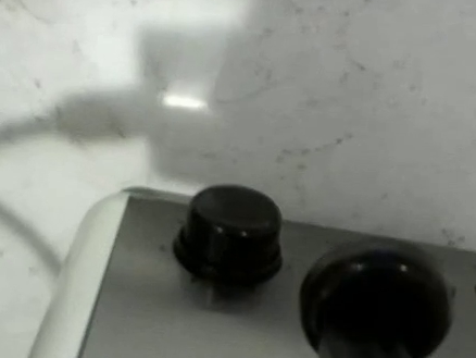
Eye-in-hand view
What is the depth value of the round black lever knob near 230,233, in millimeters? Around 201 mm.
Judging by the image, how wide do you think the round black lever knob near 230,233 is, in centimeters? Around 2.6 cm.
